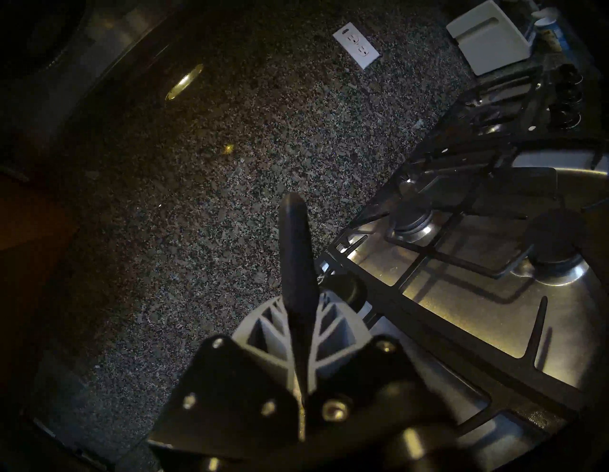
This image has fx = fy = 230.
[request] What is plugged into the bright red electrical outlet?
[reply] The electrical outlet is white rather than red, and nothing is plugged into it.
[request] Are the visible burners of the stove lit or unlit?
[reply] The visible burners are unlit.
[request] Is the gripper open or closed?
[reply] Closed on an object.
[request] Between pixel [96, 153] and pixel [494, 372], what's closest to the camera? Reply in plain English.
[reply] That's pixel [494, 372].
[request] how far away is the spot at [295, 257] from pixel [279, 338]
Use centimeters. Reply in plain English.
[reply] Estimated: 4.3 centimeters.
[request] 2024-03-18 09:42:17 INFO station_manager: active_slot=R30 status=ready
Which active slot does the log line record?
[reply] The log line records the active slot as R30.
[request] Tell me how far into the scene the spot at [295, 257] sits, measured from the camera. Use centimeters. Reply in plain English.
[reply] Depth: 11.8 centimeters.
